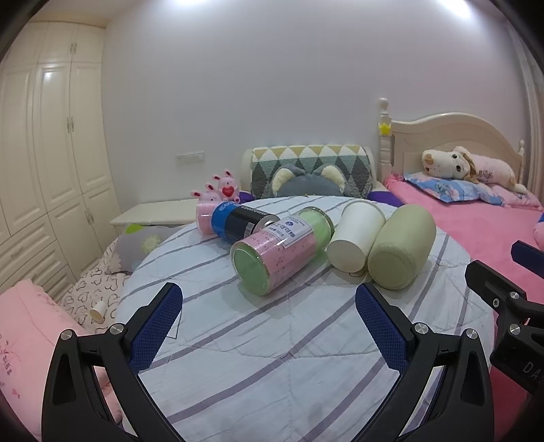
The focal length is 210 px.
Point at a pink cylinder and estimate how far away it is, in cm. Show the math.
Location: (204, 207)
Edges: (209, 201), (209, 234)
Size in the image = 234 - 201 = 33 px
Real size ≈ 6.0 cm
Depth = focal length × real size / size in the image = 210 × 6.0 / 33 = 38.2 cm
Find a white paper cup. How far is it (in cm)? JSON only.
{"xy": [361, 223], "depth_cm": 24.8}
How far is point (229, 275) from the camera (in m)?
0.27
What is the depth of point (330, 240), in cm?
25.0
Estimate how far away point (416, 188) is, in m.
0.95
